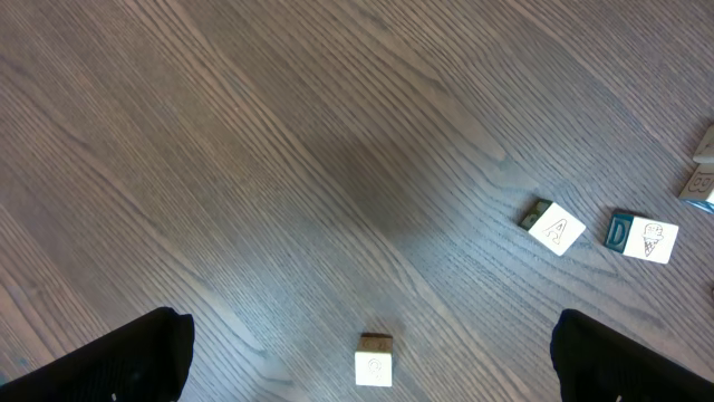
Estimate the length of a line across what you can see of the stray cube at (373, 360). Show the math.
Physical size ≈ 3.0 cm
Endpoints: (355, 360), (391, 360)
Size in pixels = 391 - 355 = 36 px
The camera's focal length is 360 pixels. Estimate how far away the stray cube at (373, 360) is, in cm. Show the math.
Depth = focal length · physical size / size in pixels = 360 · 3.0 / 36 = 30.0 cm
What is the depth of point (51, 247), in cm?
37.3
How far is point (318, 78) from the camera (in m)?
0.315
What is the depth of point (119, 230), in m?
0.359
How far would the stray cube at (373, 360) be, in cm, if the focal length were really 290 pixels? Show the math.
Depth = focal length · physical size / size in pixels = 290 · 3.0 / 36 = 24.2 cm
